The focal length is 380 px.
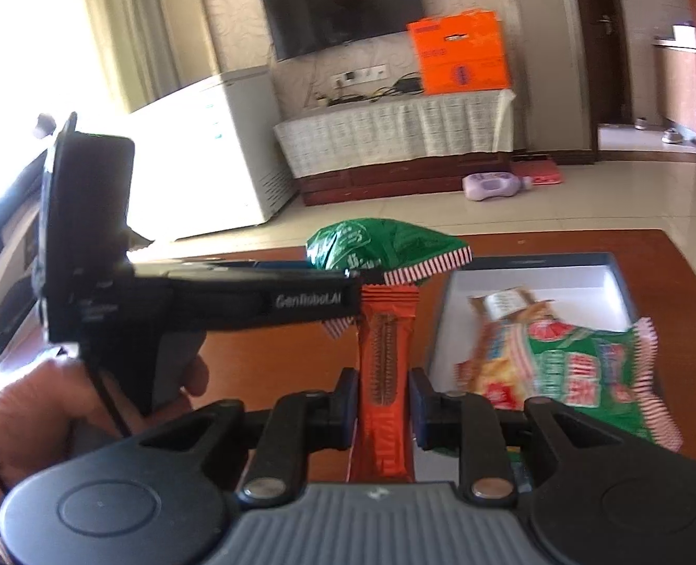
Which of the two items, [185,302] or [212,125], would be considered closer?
[185,302]

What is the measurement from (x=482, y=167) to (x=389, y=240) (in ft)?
5.640

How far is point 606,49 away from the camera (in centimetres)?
229.2

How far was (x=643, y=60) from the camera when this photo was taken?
215.8 centimetres

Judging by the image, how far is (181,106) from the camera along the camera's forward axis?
175.0 centimetres

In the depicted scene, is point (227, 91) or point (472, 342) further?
point (227, 91)

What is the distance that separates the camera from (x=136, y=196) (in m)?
2.184

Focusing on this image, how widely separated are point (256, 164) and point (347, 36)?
0.895m

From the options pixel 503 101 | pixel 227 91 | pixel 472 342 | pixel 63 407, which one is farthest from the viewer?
pixel 227 91

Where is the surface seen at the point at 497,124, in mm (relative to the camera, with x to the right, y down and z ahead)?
(677, -733, 1577)

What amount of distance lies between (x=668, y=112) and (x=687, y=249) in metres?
2.260

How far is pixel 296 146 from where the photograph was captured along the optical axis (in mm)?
1973

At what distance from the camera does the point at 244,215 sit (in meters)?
2.058

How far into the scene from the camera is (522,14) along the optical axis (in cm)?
151.6

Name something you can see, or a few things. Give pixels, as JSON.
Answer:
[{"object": "window", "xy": [35, 40]}]

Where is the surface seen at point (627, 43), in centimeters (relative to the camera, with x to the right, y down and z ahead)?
(232.2, -206.0, 213.6)

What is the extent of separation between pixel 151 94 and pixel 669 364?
2834mm

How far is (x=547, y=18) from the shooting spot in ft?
4.845
